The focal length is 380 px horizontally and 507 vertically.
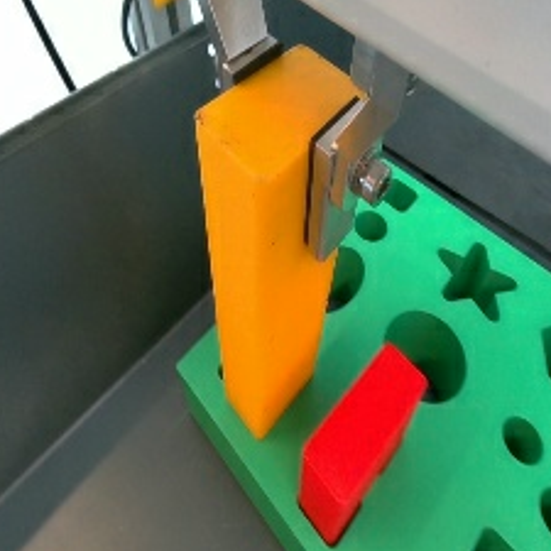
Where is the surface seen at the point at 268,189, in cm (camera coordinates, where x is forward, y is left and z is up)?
(11.1, 0.2, 1.9)

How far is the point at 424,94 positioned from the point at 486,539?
326mm

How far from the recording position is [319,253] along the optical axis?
13.9 cm

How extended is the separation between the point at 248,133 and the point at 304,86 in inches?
0.99

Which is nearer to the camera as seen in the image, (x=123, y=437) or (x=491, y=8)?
(x=491, y=8)

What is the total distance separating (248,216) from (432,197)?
249 millimetres

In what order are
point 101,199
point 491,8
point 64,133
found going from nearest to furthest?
1. point 491,8
2. point 64,133
3. point 101,199

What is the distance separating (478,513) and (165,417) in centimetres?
20.5

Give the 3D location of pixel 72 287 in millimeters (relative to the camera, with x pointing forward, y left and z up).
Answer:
(253, 136, -6)

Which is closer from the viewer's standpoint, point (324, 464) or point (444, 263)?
point (324, 464)

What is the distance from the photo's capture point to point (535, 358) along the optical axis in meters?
0.246

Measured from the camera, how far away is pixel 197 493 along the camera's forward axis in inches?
10.01

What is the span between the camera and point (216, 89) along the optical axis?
0.293 metres

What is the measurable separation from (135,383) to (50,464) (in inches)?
2.69

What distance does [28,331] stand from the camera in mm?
240

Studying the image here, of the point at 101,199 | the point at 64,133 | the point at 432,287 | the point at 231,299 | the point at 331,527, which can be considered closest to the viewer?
the point at 231,299

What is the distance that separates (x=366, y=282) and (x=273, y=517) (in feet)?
0.439

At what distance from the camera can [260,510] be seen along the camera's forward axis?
9.30 inches

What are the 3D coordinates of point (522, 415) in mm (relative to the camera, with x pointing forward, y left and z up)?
(228, -147, -62)

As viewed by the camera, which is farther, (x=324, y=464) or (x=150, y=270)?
(x=150, y=270)

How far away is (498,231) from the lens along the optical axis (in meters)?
0.371

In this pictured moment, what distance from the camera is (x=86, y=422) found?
278mm

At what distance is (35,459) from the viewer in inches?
10.35
